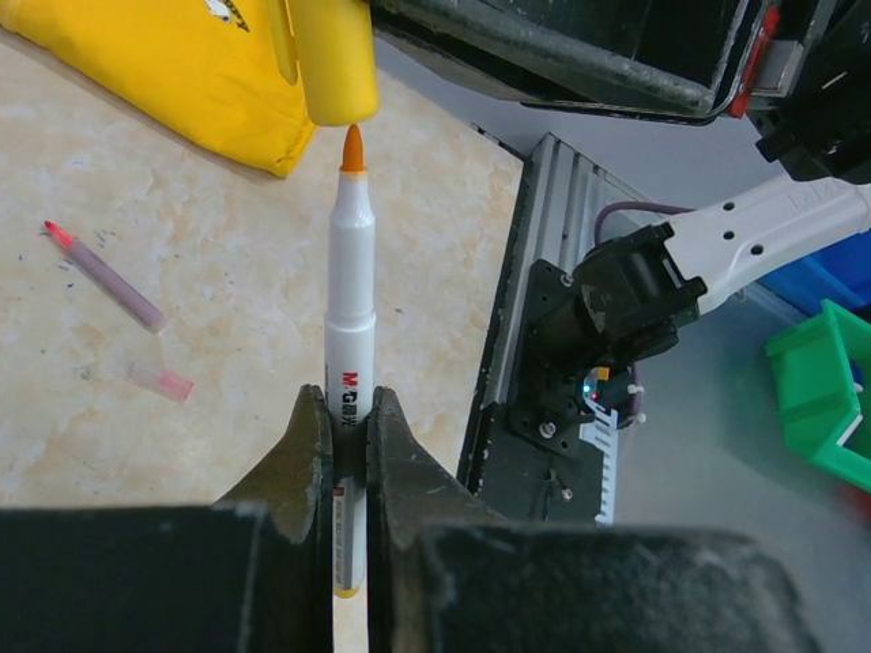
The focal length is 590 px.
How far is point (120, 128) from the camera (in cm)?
46.0
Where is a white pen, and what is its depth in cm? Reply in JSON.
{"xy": [350, 316], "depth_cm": 10.9}
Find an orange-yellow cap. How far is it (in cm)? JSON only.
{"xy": [354, 146], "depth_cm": 9.7}
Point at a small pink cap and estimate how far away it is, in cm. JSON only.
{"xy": [150, 377], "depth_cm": 37.7}
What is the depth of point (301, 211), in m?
0.500
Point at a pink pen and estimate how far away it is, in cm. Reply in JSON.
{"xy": [82, 255], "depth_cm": 39.2}
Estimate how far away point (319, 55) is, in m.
0.082
